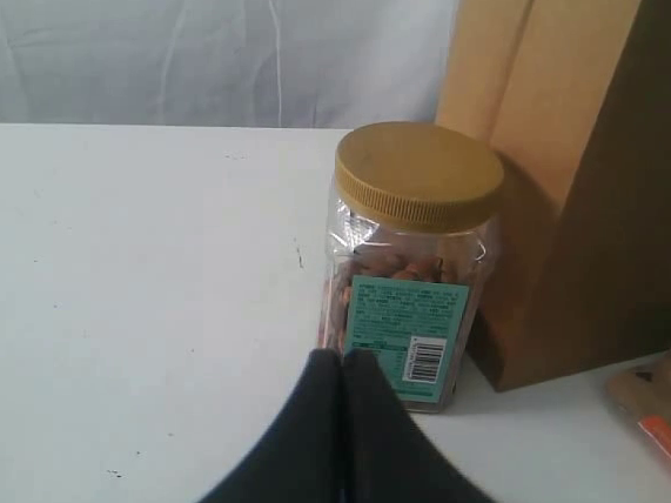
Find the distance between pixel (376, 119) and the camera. 79.2 centimetres
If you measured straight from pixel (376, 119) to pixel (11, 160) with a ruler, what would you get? 44.5 centimetres
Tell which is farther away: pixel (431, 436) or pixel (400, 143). pixel (431, 436)
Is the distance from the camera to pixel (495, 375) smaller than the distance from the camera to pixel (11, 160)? yes
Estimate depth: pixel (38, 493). 30.2 centimetres
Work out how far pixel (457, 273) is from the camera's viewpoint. 28.8 centimetres
